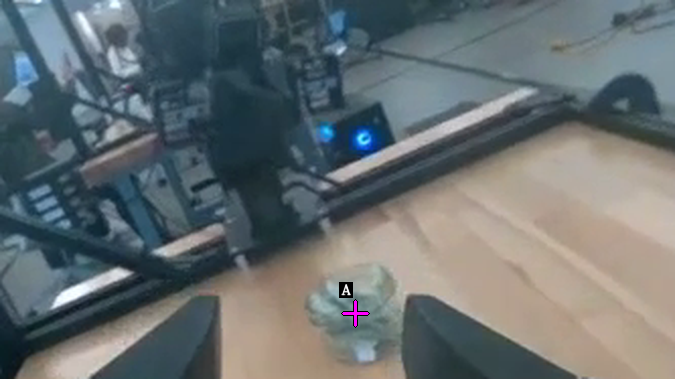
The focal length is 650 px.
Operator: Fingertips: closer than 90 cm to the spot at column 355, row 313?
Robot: yes
